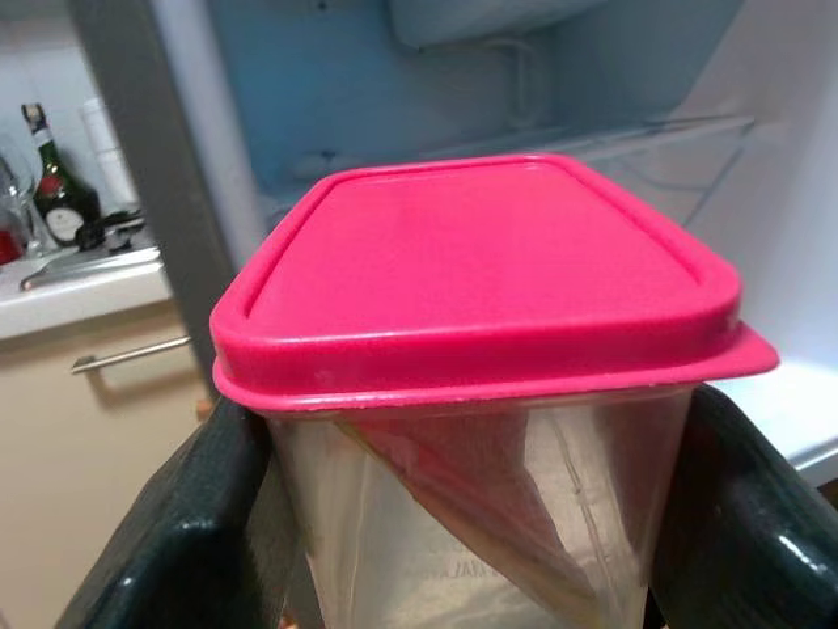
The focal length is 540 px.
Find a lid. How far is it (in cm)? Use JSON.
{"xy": [516, 275], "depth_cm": 6.8}
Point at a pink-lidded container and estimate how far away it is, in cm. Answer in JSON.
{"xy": [473, 343], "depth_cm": 5.6}
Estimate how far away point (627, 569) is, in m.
0.077
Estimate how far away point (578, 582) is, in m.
0.079
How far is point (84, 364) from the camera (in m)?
0.588
